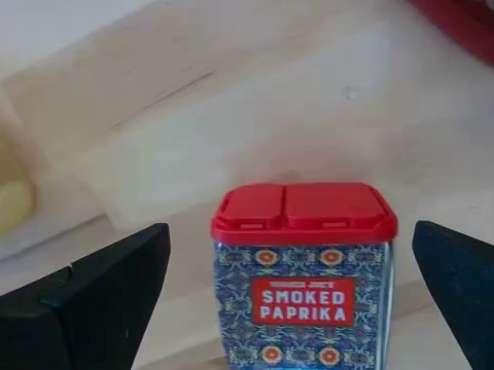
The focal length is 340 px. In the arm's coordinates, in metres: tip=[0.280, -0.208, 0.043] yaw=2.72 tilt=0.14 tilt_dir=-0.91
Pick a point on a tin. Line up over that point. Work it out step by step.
Tin: at (304, 272)
Going straight down, the gripper lands at: (302, 232)
Offset right in the picture: about 0.002 m
Offset up in the picture: about -0.016 m
Picture right, in the arm's axes = (cos(yaw), sin(yaw)) = (cos(2.72), sin(2.72)) = (-0.912, 0.409)
Picture up, in the arm's axes = (-sin(yaw), cos(yaw)) = (-0.409, -0.912)
Move = offset right * picture right + offset up * picture up = 0.002 * (-0.912, 0.409) + (-0.016) * (-0.409, -0.912) = (0.005, 0.015) m
Target = tip + move = (0.280, -0.208) + (0.005, 0.015) = (0.285, -0.193) m
Distance to move = sqrt(0.005^2 + 0.015^2) = 0.016 m
Already lined up (within 0.02 m)? 0.016 < 0.02, so yes
